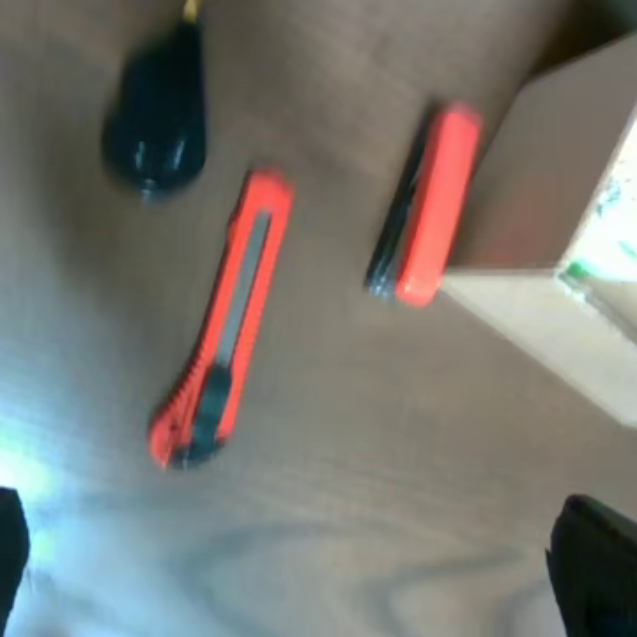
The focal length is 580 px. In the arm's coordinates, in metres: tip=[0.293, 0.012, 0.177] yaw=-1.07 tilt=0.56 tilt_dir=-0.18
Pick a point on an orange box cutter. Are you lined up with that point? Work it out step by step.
Orange box cutter: pixel (193, 425)
Going straight down, the gripper lands at: (133, 378)
Error right in the image ≈ 0.026 m
Error up in the image ≈ -0.022 m
Image right, in the arm's axes = (cos(yaw), sin(yaw)) = (cos(-1.07), sin(-1.07)) = (0.480, -0.877)
Image up, in the arm's axes = (-sin(yaw), cos(yaw)) = (0.877, 0.480)
Move = error right × image right + error up × image up = 0.026 × (0.480, -0.877) + (-0.022) × (0.877, 0.480) = (-0.007, -0.033) m
Target = tip + move = (0.293, 0.012) + (-0.007, -0.033) = (0.286, -0.021) m
Length of the move = √((-0.007)² + (-0.033)²) = 0.034 m
Lined up (within 0.02 m)? 0.034 ≥ 0.02, so no
